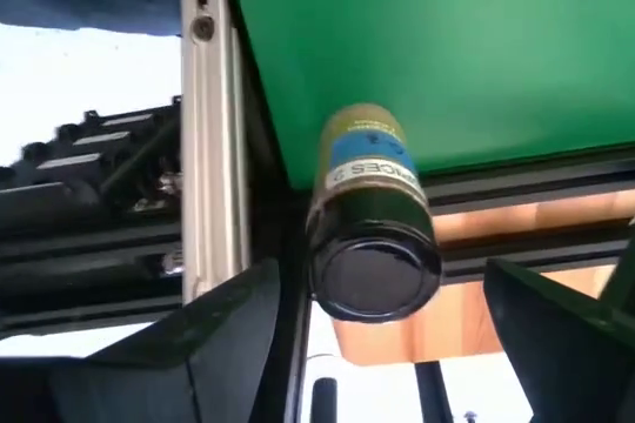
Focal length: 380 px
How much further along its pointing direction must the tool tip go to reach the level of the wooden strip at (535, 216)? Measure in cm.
It's 12.1 cm.

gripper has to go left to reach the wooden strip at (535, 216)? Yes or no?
no

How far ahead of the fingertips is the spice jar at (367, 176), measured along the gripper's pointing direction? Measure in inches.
The spice jar at (367, 176): 1.4 in.

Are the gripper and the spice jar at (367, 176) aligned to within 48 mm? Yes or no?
yes

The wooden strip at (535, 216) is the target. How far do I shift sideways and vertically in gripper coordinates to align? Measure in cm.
Shift 10.2 cm right and 3.0 cm down.

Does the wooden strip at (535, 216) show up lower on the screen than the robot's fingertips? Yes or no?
No.

